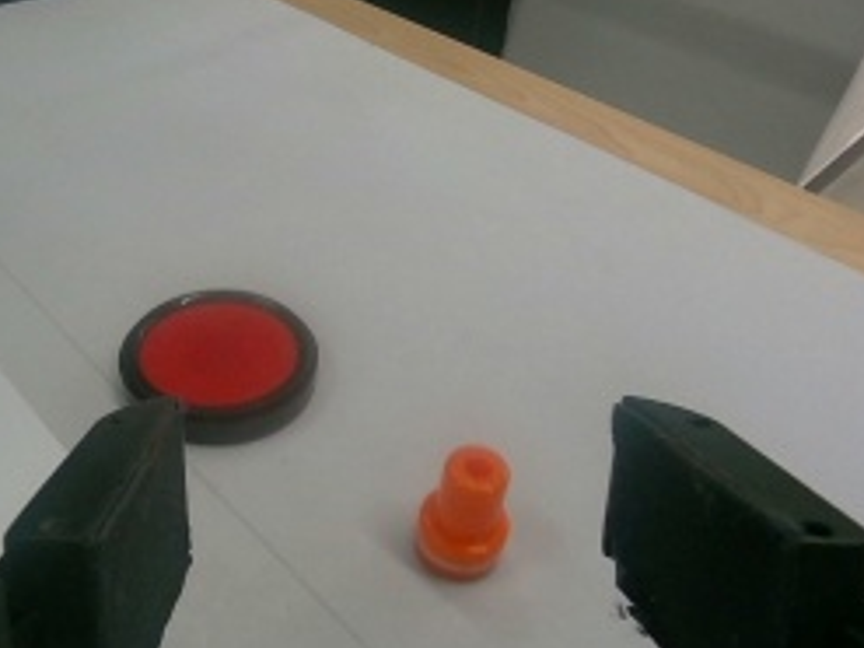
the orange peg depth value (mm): 205
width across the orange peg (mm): 25
